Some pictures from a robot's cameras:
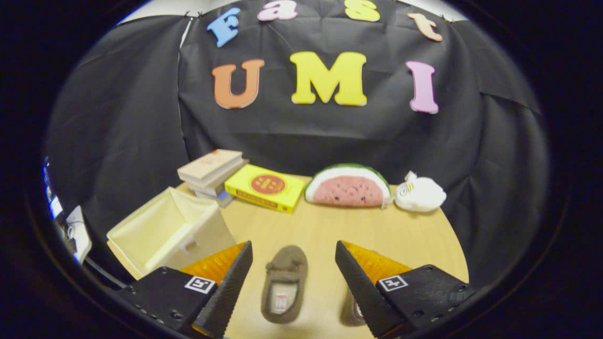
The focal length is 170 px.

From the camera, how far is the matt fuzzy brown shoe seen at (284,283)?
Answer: 28.1 cm
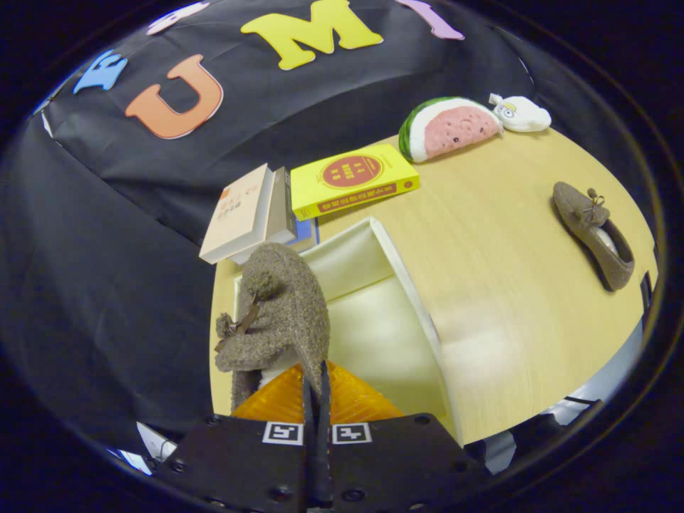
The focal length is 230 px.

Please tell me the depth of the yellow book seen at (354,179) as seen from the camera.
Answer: 45.2 cm
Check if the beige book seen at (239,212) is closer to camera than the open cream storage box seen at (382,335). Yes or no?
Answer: no
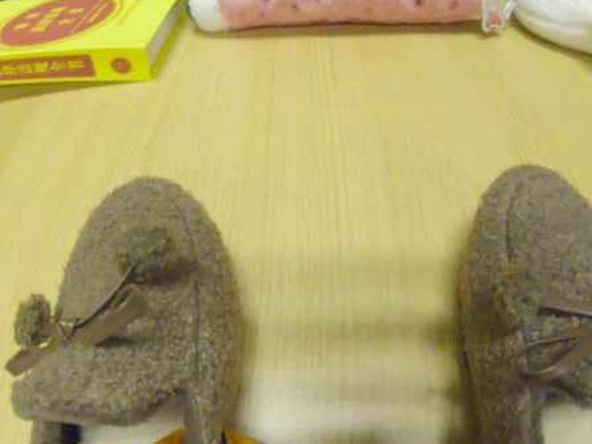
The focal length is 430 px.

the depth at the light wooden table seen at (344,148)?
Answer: 25.8 cm
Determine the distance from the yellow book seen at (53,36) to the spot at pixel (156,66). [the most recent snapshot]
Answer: 11.3 cm
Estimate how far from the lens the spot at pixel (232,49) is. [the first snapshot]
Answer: 67.8 cm
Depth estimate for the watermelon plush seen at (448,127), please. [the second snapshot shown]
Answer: 39.1 cm
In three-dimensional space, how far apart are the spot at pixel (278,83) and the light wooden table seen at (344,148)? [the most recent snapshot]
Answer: 10.2 cm
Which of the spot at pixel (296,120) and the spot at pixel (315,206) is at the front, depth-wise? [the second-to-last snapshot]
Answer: the spot at pixel (315,206)
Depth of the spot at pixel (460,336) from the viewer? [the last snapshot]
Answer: 17.1 cm
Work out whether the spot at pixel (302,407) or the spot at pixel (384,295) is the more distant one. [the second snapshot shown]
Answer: the spot at pixel (384,295)
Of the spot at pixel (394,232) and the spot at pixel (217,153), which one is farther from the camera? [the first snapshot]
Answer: the spot at pixel (217,153)
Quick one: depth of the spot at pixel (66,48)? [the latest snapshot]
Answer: 30.6 cm
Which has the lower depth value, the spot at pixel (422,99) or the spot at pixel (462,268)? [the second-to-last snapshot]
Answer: the spot at pixel (462,268)
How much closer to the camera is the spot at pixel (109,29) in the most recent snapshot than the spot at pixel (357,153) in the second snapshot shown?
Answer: 18.4 cm
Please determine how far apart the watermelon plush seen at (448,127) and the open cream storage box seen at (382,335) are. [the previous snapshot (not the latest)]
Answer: 50.1 cm
